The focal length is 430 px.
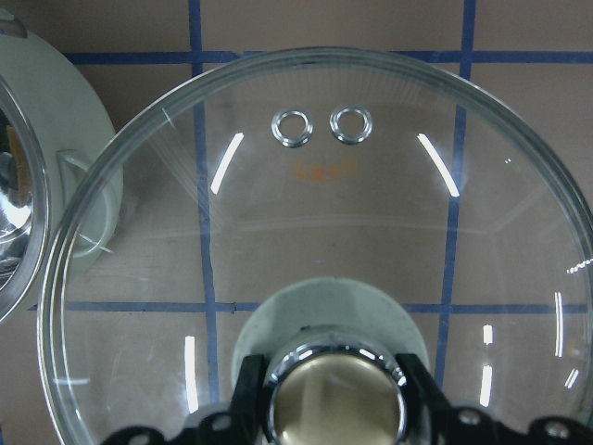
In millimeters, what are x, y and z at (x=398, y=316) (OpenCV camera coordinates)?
(35, 32, 149)

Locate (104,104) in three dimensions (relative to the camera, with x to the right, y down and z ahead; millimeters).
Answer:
(-175, -107, 388)

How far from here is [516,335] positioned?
0.425m

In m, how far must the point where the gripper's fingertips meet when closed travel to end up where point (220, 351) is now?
0.308

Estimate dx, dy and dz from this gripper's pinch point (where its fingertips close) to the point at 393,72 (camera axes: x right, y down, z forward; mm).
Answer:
(27, -119, 17)

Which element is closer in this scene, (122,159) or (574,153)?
(122,159)

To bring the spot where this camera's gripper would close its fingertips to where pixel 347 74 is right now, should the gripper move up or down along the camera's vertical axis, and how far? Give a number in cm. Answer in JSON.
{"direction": "up", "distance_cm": 12.0}

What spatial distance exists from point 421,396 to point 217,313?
13.20 inches

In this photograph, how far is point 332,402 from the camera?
12.4 centimetres

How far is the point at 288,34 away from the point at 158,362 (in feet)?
1.065

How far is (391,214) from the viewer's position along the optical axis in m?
0.408

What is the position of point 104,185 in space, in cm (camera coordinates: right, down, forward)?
(-8.5, -1.6, 18.8)

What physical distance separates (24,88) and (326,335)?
25.6 cm

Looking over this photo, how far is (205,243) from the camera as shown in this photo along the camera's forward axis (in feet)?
1.370

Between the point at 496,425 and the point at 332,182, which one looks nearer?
the point at 496,425

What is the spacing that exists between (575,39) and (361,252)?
0.858ft

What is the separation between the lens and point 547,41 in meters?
0.368

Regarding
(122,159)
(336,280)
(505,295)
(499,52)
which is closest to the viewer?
(336,280)

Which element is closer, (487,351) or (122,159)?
(122,159)

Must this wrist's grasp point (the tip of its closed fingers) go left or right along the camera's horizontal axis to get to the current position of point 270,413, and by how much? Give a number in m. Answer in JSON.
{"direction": "left", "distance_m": 0.020}

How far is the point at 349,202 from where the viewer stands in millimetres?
406

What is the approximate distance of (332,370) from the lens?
125mm

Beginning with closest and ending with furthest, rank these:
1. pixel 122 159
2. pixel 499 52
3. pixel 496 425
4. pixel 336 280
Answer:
pixel 496 425
pixel 336 280
pixel 122 159
pixel 499 52

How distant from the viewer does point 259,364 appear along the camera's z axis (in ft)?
0.480

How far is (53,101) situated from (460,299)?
38.8 cm

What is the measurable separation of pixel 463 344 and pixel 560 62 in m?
0.278

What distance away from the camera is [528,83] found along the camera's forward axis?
1.236 feet
